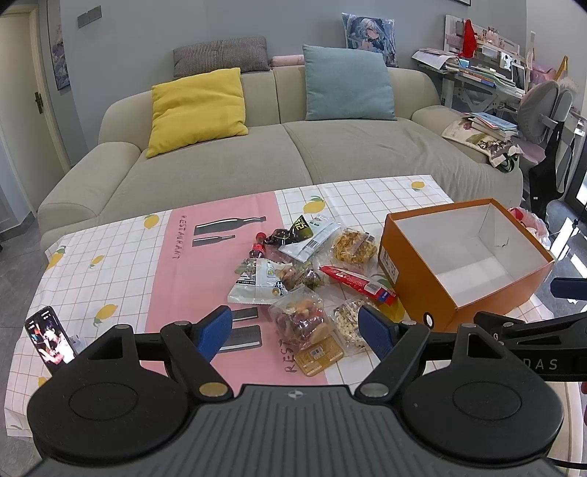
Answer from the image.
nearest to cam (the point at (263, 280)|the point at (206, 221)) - The point at (263, 280).
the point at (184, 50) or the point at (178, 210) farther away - The point at (184, 50).
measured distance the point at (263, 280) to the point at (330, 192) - 39 centimetres.
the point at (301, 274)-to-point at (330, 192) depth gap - 26 centimetres.
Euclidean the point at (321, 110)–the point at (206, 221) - 85 centimetres.
